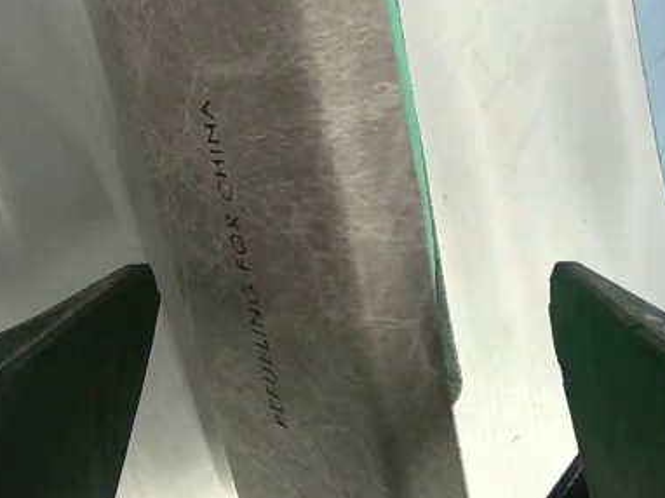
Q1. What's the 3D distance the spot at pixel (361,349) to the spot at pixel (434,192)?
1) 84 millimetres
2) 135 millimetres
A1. 2

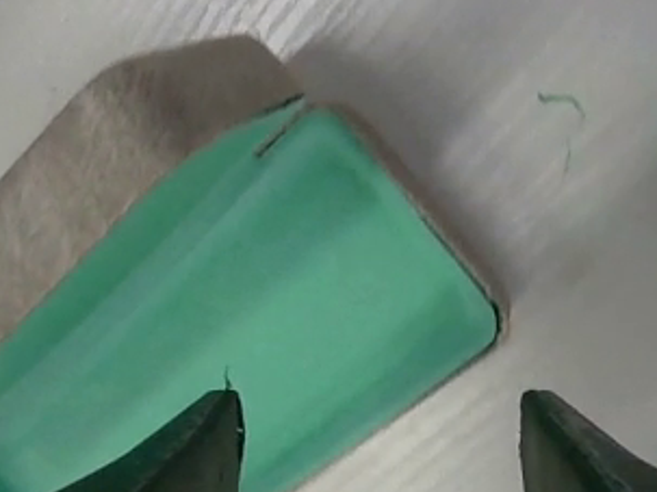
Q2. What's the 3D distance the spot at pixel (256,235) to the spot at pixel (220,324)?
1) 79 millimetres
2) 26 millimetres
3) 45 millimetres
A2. 2

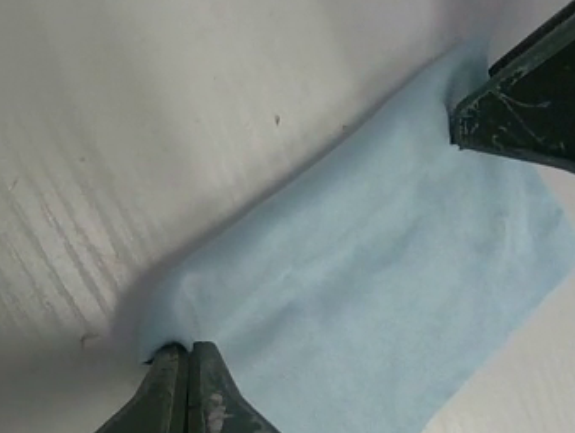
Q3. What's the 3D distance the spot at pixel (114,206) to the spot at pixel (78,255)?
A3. 13 millimetres

